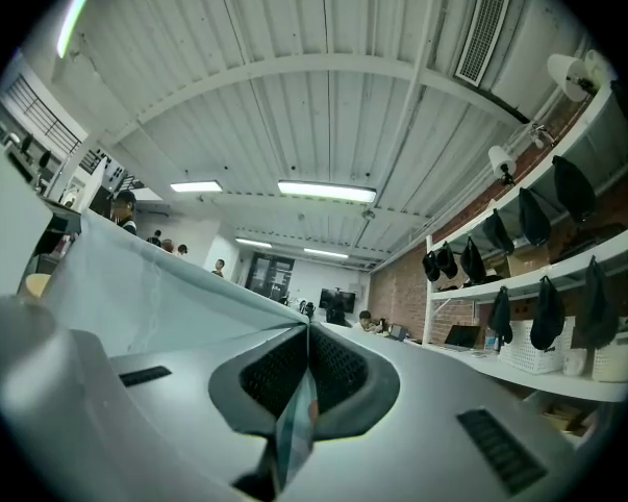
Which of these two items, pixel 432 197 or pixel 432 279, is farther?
pixel 432 197

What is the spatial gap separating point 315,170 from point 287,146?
0.482 m

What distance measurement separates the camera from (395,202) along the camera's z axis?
225.5 centimetres

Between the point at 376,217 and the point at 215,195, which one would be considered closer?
the point at 376,217

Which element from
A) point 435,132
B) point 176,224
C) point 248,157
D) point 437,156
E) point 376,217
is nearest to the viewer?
point 435,132

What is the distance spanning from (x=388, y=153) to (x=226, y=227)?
15.186 ft

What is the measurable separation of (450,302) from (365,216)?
156.7 cm

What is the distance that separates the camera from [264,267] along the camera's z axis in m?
5.136

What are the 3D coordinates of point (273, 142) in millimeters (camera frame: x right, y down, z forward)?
(-483, -1303, 1629)

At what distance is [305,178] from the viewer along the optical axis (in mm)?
2161

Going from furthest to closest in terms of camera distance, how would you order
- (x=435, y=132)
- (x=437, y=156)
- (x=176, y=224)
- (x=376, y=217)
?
1. (x=176, y=224)
2. (x=376, y=217)
3. (x=437, y=156)
4. (x=435, y=132)

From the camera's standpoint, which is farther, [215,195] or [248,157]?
[215,195]

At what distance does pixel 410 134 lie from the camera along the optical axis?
47.79 inches

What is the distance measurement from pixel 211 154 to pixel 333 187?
6.225ft

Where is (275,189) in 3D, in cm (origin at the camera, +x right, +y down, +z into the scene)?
(-65.0, -104.8, 251.6)

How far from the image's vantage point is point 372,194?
5.466 ft

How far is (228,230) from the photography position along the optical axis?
4.584 m

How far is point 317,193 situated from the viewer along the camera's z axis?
185.1cm

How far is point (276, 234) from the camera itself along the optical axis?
461.2 centimetres

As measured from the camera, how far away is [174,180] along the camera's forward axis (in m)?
2.512

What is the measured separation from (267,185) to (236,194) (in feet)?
2.720

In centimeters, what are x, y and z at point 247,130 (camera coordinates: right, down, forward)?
(-77.7, -140.9, 149.1)

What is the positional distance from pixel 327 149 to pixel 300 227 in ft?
7.684
